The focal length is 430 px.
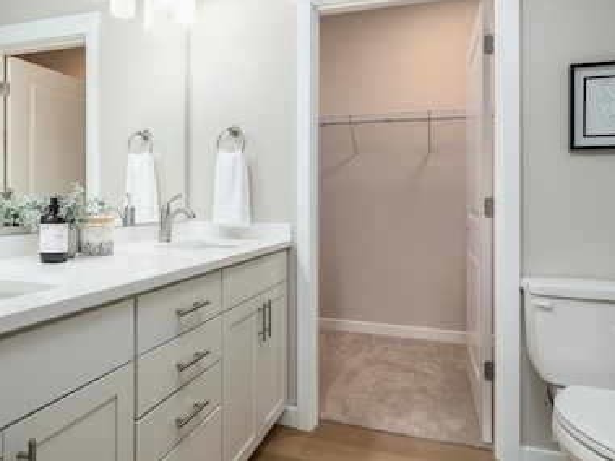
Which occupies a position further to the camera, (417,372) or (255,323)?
(417,372)

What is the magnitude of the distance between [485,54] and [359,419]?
180 centimetres

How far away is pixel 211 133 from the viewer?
2.20 meters

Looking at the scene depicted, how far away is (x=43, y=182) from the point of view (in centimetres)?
147

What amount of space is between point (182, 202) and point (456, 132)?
83.0 inches

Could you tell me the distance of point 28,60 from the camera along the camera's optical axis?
139cm

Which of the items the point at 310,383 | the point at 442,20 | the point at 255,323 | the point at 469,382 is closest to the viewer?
the point at 255,323

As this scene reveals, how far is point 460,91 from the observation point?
3212mm

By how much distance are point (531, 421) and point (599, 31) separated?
5.19ft

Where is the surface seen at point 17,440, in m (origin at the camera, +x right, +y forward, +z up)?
(-0.51, 0.74, -0.36)

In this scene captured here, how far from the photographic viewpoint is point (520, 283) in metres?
1.81

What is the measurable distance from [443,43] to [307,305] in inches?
92.0

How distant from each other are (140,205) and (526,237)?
1701 mm

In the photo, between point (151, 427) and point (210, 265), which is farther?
point (210, 265)

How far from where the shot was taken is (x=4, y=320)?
2.25 ft

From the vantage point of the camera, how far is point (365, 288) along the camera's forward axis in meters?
3.52

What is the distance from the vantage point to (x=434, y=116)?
3.22 metres

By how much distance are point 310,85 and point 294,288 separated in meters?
0.97

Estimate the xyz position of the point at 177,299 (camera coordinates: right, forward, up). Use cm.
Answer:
(-37, 119, -19)

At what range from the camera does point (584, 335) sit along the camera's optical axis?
5.35ft

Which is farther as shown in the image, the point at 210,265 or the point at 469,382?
the point at 469,382

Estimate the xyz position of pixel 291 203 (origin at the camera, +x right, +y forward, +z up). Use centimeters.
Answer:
(-9, 209, 14)

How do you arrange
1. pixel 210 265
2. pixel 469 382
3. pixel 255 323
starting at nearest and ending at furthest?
pixel 210 265
pixel 255 323
pixel 469 382
